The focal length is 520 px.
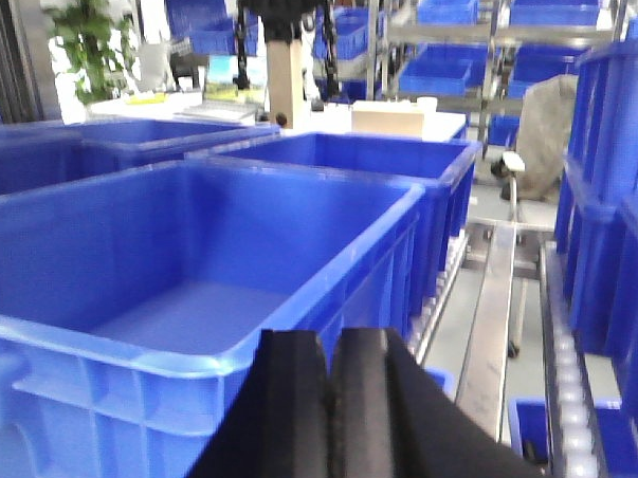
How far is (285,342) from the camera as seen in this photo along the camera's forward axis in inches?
4.21

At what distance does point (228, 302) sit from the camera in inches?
24.34

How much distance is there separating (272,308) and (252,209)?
0.396ft

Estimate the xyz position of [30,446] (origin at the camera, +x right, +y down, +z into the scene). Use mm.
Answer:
(-120, 87, 223)

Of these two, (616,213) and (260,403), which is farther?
(616,213)

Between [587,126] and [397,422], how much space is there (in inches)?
28.02

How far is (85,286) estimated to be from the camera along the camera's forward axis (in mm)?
514

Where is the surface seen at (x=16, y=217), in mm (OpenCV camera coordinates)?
(-245, -18, 428)

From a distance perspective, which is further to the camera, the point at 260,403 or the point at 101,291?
the point at 101,291

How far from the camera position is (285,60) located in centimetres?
157.1

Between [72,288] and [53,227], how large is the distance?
6.5 cm

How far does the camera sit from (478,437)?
0.079 meters

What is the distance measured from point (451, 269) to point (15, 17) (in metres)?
0.879

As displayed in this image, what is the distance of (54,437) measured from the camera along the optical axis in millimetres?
222

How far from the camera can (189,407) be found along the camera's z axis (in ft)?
0.641

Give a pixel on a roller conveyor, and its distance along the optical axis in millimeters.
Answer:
[494,304], 663 millimeters

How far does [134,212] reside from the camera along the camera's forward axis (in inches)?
22.37

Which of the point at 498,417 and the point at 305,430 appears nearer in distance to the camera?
the point at 305,430
